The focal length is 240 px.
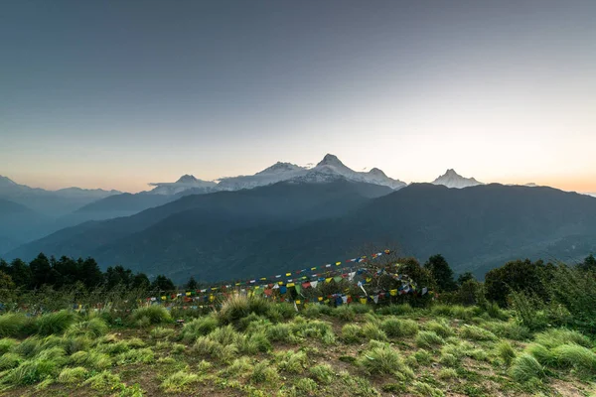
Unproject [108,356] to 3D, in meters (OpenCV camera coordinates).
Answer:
(-3.99, 3.34, 5.08)

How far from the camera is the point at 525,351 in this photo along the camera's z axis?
5332 millimetres

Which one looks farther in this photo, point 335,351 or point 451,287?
point 451,287

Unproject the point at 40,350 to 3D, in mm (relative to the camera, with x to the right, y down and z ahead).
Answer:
(-5484, 3244, 5125)

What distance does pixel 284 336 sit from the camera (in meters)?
6.27

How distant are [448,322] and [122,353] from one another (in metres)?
9.54

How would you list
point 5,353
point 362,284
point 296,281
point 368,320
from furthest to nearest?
1. point 296,281
2. point 362,284
3. point 368,320
4. point 5,353

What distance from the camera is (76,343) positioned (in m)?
5.40

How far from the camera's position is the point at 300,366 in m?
4.74

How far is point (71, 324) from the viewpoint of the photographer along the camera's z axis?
6871 mm

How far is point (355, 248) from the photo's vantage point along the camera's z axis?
15.4 metres

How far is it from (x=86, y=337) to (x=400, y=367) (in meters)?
7.15

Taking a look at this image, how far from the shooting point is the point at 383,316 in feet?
29.2

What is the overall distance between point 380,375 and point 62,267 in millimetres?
59506

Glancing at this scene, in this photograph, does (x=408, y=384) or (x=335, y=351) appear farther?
(x=335, y=351)

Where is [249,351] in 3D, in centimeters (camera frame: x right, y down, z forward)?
(-109, 348, 546)

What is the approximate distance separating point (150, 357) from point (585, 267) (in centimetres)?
5303

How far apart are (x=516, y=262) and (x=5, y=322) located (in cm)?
3689

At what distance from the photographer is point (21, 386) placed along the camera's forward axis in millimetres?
4074

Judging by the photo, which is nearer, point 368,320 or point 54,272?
point 368,320

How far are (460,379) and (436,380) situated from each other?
1.58ft

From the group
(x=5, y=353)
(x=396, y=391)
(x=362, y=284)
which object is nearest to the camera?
(x=396, y=391)

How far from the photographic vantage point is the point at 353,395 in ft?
13.1
